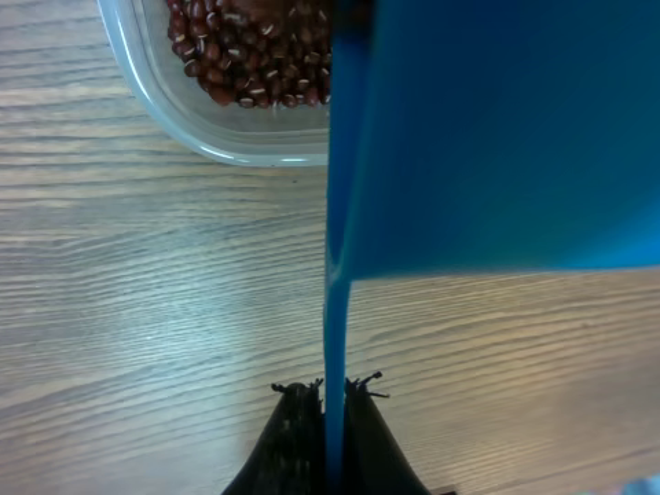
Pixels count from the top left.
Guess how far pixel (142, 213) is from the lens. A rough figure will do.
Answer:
about 0.23m
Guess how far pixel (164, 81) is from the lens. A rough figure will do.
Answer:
about 0.14m
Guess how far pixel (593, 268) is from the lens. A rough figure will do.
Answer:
about 0.29m
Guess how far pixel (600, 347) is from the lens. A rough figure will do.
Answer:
about 0.35m
